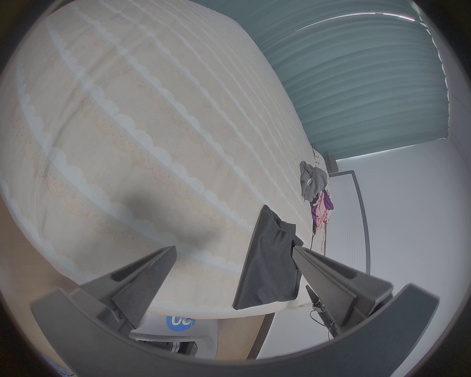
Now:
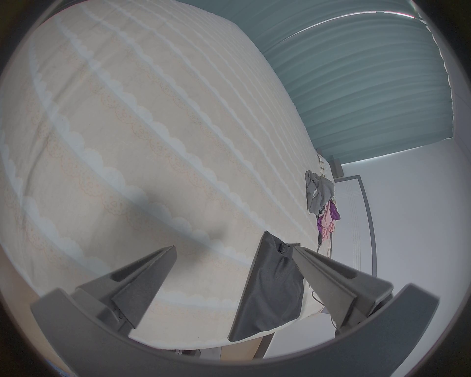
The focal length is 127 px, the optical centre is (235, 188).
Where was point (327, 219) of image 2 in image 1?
[321, 208]
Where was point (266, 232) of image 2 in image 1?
[265, 205]
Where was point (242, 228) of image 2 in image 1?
[244, 197]
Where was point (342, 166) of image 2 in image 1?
[337, 161]
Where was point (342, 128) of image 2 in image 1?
[337, 124]
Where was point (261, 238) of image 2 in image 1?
[261, 210]
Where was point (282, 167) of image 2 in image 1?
[278, 153]
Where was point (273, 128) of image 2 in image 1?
[270, 119]
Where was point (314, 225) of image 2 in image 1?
[309, 213]
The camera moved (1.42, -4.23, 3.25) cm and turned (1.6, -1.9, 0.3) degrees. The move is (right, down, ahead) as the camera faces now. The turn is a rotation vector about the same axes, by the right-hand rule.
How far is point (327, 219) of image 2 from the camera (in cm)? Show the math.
Same point in image 1: (321, 208)
Lens distortion: too large to triangulate
Depth by eye ≈ 64.3 cm
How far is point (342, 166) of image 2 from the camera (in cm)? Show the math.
Same point in image 1: (337, 161)
Lens distortion: too large to triangulate
Depth by eye ≈ 146.7 cm
